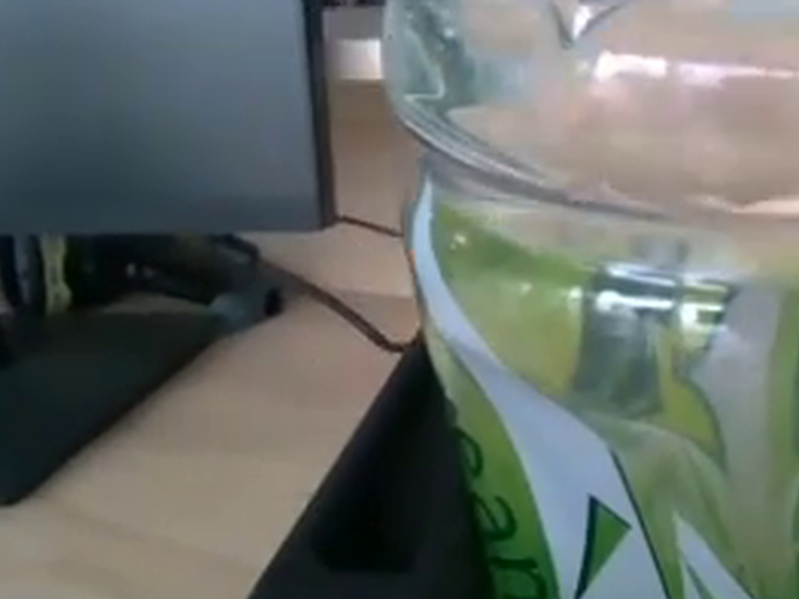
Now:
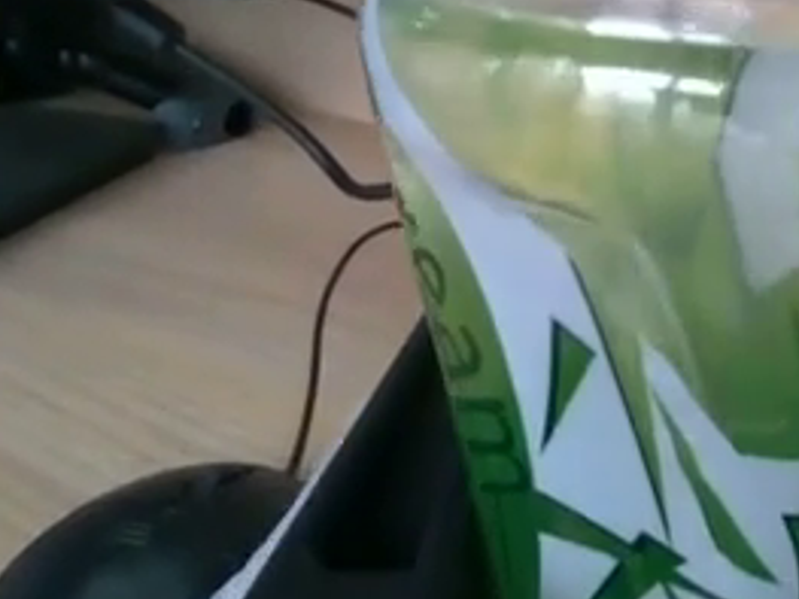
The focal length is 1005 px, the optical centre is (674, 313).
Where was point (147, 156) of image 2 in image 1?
[209, 341]
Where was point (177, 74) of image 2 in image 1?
[221, 272]
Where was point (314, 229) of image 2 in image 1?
[353, 378]
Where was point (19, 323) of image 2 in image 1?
[163, 469]
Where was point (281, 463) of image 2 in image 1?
hidden
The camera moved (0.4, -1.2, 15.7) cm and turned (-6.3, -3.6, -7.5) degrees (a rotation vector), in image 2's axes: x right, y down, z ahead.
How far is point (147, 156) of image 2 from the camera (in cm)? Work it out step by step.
In image 1: (209, 341)
Lens distortion: small
Corrected for the turn = (209, 341) rotated by (6.3, 3.6, 7.5) degrees = (288, 176)
Parallax in x = 288 − 147 = 141 px
Pixels from centre = 288 − 674 = -386 px
Depth = (focal length × move right − pixels from centre × move ahead) ÷ parallax = (1005 × 0.4 − (-386) × 15.7) ÷ 141 = (402 − (-6060.2)) ÷ 141 = 6462.2 ÷ 141 = 45.8 cm
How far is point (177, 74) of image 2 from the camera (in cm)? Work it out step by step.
In image 1: (221, 272)
Lens distortion: small
Corrected for the turn = (221, 272) rotated by (6.3, 3.6, 7.5) degrees = (306, 109)
Parallax in x = 306 − 177 = 129 px
Pixels from centre = 306 − 674 = -368 px
Depth = (focal length × move right − pixels from centre × move ahead) ÷ parallax = (1005 × 0.4 − (-368) × 15.7) ÷ 129 = (402 − (-5777.6)) ÷ 129 = 6179.6 ÷ 129 = 47.9 cm
